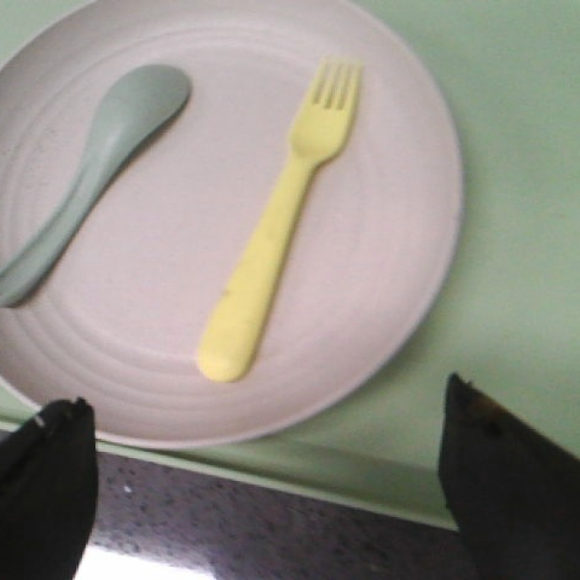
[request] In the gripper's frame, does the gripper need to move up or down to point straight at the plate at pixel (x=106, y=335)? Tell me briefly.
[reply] You'd move down.
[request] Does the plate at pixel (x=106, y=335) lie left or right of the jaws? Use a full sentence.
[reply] With respect to the fingers, the plate at pixel (x=106, y=335) is located on the left.
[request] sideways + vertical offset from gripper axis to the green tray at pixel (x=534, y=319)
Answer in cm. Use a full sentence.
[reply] It's 10.9 cm to the right and 3.0 cm down in the gripper's frame.
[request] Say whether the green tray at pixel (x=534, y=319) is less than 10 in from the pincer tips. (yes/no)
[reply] Yes
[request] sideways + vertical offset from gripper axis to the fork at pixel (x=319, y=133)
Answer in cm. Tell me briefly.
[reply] It's 2.8 cm to the right and 3.5 cm up.
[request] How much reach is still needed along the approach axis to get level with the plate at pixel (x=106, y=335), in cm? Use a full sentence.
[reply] Depth-wise, along the approach, the plate at pixel (x=106, y=335) lies in front of the fingers by 13.9 cm.
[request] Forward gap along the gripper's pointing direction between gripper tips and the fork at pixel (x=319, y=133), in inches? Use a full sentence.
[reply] The gripper's remaining advance to be level with the fork at pixel (x=319, y=133) is 7.6 in.
